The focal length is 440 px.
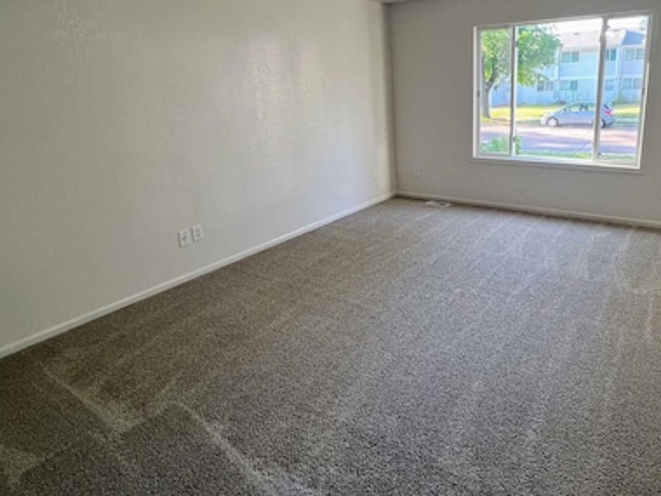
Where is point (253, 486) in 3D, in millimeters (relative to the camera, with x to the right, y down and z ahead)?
(-254, 881, 1884)

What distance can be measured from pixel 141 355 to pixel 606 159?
4.28m

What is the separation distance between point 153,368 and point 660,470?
2463mm

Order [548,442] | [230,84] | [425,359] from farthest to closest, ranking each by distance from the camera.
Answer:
[230,84] → [425,359] → [548,442]

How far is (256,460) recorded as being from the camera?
2000mm

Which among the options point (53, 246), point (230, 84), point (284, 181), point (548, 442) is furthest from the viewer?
point (284, 181)

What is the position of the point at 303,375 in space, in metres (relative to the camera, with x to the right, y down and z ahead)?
(-0.10, 0.64, 2.47)

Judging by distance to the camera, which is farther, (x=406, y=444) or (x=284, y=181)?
(x=284, y=181)

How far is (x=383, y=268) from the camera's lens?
3.59 m

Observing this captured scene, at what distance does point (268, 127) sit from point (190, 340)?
2017mm

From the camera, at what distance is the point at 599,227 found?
157 inches

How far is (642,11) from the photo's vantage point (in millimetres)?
3252

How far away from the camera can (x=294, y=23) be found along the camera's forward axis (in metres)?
4.03

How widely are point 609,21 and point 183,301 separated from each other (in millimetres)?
4407

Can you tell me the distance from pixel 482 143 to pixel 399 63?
4.70ft

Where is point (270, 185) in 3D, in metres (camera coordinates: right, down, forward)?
(-0.51, -0.62, 4.25)

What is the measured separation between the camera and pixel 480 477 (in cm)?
171

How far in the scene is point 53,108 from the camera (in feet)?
9.52

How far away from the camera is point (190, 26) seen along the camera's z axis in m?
3.37

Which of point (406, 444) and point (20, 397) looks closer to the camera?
point (406, 444)

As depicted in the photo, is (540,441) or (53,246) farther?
(53,246)

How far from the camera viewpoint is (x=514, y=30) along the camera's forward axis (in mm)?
4174

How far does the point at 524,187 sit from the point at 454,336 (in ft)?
9.07
